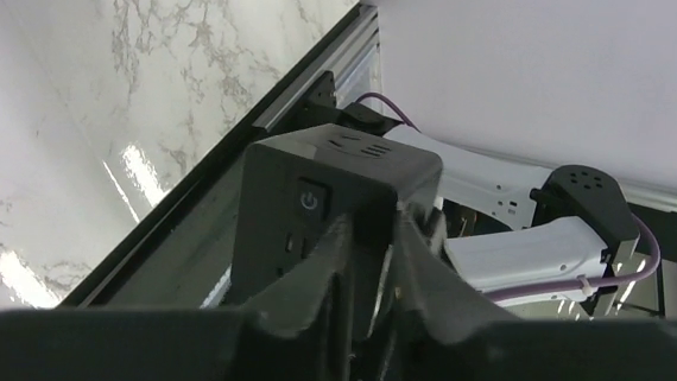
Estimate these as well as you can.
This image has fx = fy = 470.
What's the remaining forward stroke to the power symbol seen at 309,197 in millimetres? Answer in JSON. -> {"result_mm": 9}
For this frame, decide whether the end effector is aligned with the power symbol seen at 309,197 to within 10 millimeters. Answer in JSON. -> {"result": false}
